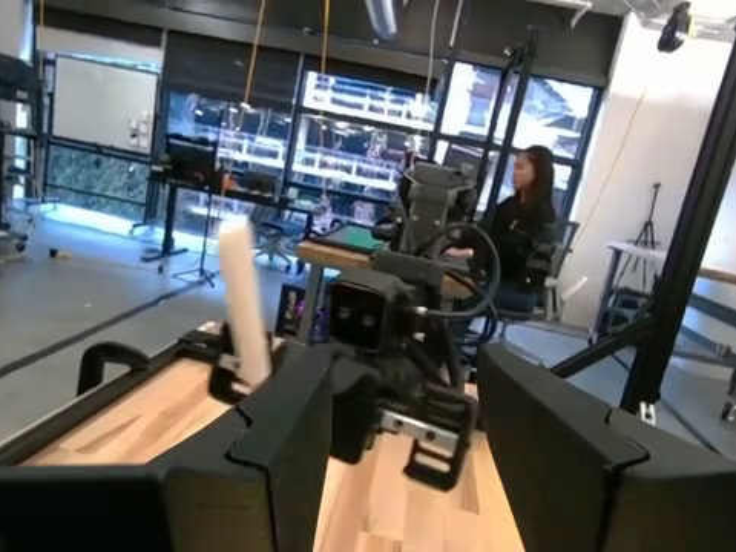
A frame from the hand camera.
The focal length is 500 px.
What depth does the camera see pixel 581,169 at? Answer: Maybe 4.563m.
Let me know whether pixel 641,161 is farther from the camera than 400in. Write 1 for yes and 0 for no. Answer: 0
